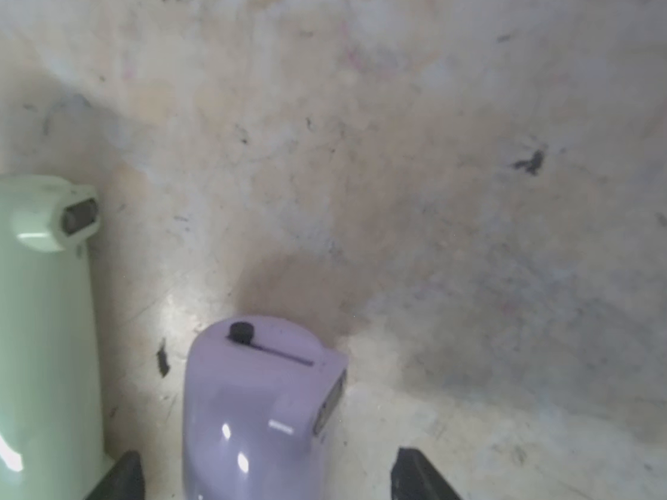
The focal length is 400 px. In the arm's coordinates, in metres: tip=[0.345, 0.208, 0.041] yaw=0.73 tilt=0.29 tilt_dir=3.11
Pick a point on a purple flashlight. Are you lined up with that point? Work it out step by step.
Purple flashlight: at (253, 438)
Where the gripper would land: (276, 460)
Offset right in the picture ≈ -0.004 m
Offset up in the picture ≈ 0.013 m
Picture right, in the arm's axes = (cos(yaw), sin(yaw)) = (cos(0.73), sin(0.73)) = (0.745, 0.667)
Picture up, in the arm's axes = (-sin(yaw), cos(yaw)) = (-0.667, 0.745)
Move = offset right * picture right + offset up * picture up = -0.004 * (0.745, 0.667) + 0.013 * (-0.667, 0.745) = (-0.012, 0.007) m
Target = tip + move = (0.345, 0.208) + (-0.012, 0.007) = (0.333, 0.215) m
Distance to move = sqrt((-0.012)^2 + 0.007^2) = 0.014 m
Lined up (within 0.02 m)? 0.014 < 0.02, so yes
